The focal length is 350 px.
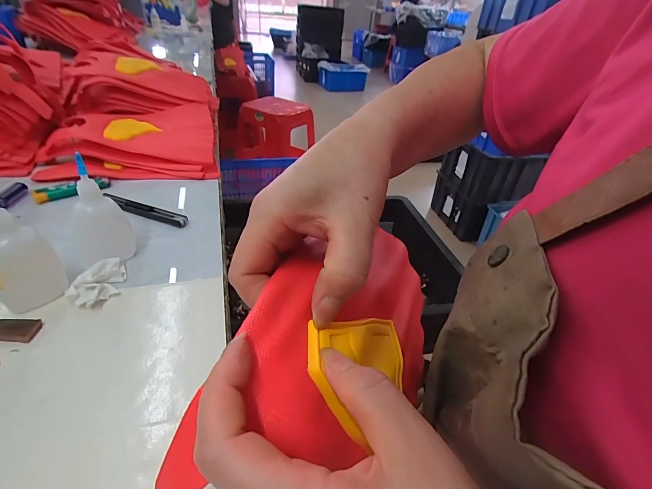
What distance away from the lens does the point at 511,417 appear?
11.0cm

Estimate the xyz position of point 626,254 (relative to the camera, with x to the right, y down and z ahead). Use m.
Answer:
(0.115, 0.004, 0.132)

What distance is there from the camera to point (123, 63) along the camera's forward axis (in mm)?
603

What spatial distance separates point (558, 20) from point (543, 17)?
19 millimetres

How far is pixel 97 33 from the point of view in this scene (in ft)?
3.096

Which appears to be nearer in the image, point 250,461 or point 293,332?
point 250,461

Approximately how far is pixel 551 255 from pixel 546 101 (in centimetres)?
14.1

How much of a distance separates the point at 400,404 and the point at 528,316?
0.227 feet

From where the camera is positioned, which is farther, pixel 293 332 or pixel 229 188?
pixel 229 188

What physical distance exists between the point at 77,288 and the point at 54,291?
0.017 meters

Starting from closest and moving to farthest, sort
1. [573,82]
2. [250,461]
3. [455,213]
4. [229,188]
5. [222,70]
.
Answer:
[250,461]
[573,82]
[229,188]
[455,213]
[222,70]

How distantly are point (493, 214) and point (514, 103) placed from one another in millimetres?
1535

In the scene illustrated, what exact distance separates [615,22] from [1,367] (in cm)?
43.7

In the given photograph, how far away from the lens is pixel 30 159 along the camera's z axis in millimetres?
460

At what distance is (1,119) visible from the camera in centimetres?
45.8

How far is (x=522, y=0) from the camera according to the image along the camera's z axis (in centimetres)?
131.7

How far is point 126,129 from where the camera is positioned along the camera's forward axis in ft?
1.632

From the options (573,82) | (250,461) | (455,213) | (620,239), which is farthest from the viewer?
(455,213)

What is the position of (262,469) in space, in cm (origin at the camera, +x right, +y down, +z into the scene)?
(-2.1, 7.4, 11.3)

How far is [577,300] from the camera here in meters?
0.139

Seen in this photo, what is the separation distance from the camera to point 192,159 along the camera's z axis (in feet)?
1.581

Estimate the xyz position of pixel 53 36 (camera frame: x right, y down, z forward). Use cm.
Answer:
(-73.0, -55.5, 92.5)

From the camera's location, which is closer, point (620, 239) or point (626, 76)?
point (620, 239)
